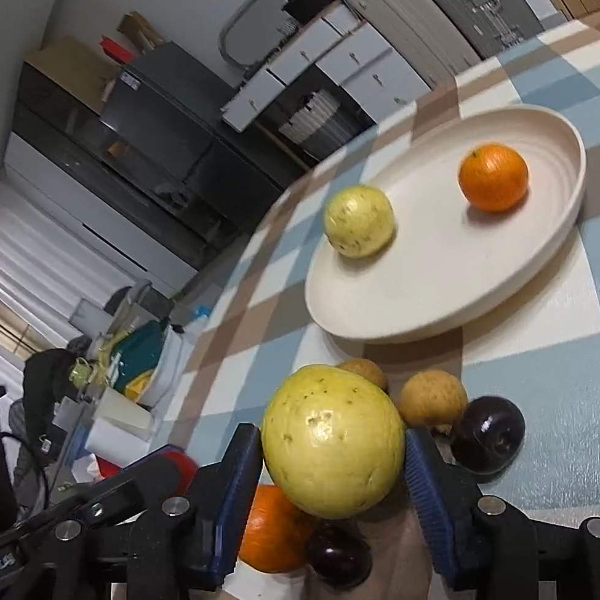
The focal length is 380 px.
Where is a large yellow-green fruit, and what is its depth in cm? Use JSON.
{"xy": [332, 448], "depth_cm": 10.5}
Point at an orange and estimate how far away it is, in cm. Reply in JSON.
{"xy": [493, 178], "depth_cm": 17.0}
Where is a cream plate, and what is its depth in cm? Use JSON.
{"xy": [437, 272], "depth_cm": 20.5}
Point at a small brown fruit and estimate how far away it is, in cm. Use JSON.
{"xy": [432, 399], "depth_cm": 13.4}
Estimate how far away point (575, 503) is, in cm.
9.5
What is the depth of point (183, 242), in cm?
290.5
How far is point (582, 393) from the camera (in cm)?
11.3
